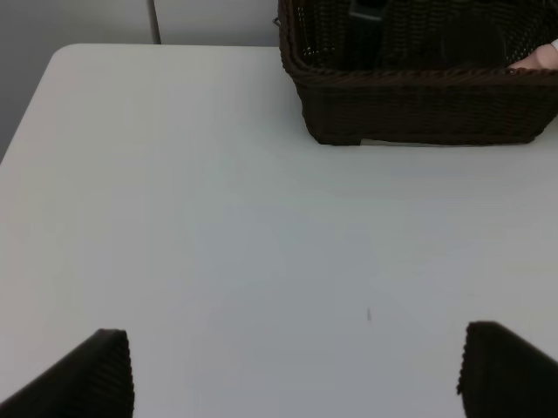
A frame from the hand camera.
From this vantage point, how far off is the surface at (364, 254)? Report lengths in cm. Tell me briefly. Around 45.0 centimetres.
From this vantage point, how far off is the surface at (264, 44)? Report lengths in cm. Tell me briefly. Around 67.4 centimetres.
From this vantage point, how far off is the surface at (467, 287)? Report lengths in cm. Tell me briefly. Around 43.3 centimetres.
